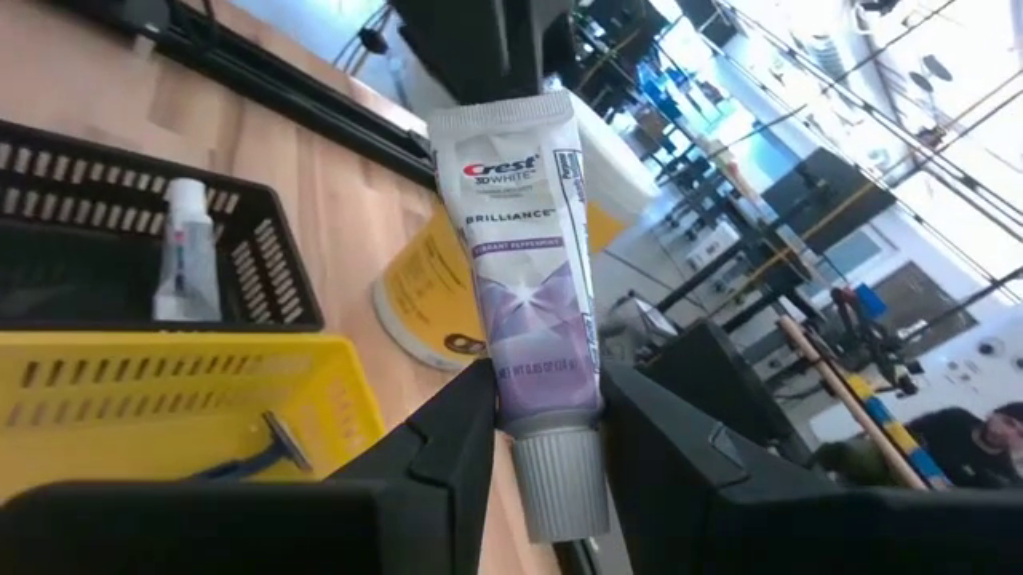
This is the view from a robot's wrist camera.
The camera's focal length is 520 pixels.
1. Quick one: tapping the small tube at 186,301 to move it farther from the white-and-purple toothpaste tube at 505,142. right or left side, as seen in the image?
right
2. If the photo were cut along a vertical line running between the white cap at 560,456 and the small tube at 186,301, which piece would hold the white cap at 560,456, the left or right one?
right
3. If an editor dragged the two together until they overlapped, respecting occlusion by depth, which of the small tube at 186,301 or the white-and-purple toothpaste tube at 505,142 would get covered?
the small tube
